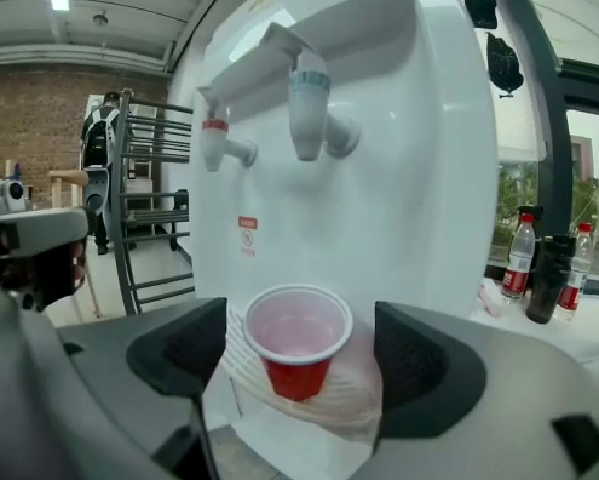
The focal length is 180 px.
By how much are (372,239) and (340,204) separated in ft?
0.11

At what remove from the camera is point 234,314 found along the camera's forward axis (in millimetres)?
238

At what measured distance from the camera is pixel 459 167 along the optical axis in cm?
6.8

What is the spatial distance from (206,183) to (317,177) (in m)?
0.16

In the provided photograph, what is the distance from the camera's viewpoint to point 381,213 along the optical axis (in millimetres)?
114

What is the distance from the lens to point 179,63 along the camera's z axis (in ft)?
5.14

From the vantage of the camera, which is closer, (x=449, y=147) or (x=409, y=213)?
(x=449, y=147)

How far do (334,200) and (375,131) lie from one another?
5.8 cm

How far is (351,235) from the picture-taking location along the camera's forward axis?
0.13 meters

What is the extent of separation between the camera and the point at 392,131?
9.8 cm

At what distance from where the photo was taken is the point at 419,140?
3.32 inches

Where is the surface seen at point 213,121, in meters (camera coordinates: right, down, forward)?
(-0.081, -0.107, 0.139)

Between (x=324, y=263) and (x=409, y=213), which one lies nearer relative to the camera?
(x=409, y=213)

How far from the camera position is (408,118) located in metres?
0.09

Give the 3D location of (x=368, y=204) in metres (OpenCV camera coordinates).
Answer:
(0.048, -0.024, 0.119)

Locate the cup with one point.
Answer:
[297, 346]

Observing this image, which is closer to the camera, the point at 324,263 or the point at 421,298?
the point at 421,298

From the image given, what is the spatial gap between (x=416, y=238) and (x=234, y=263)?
206 mm
